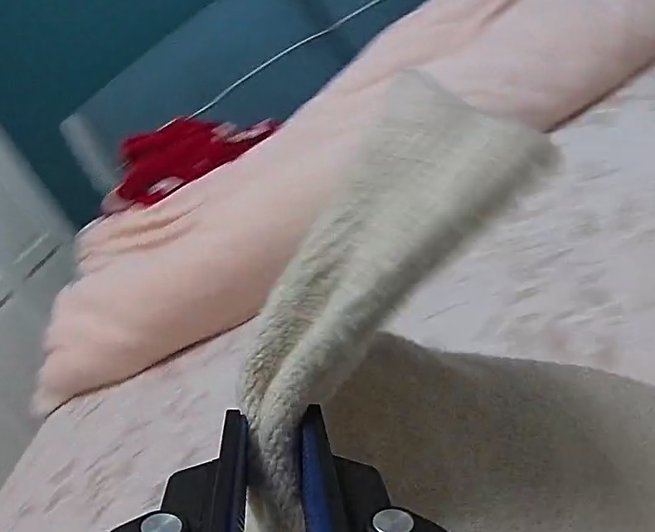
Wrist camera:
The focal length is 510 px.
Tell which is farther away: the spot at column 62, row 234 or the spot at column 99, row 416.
the spot at column 62, row 234
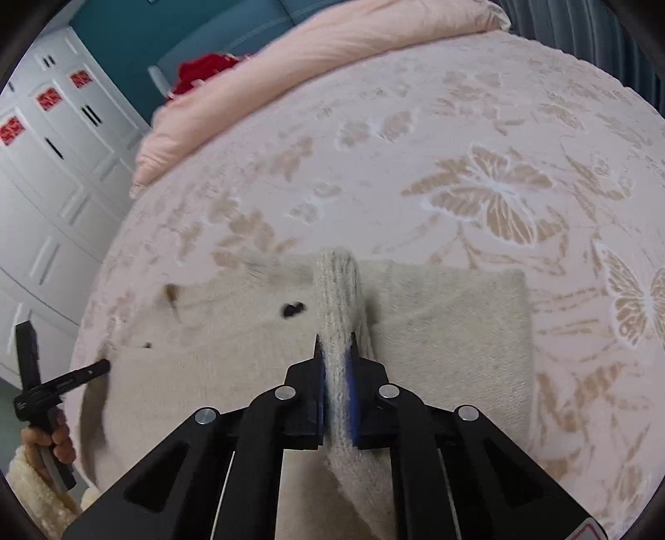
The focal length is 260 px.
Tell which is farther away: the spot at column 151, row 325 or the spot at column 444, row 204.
the spot at column 151, row 325
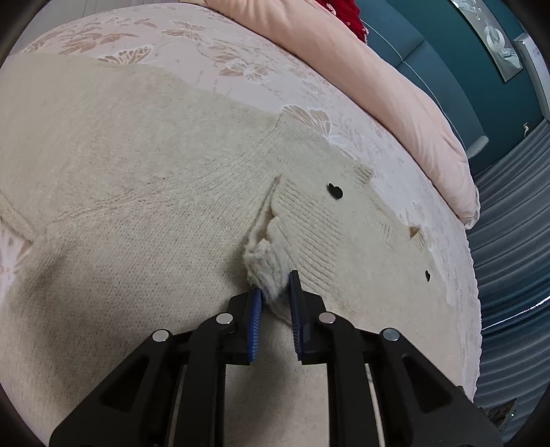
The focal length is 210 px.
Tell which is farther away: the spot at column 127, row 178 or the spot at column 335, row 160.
the spot at column 335, row 160
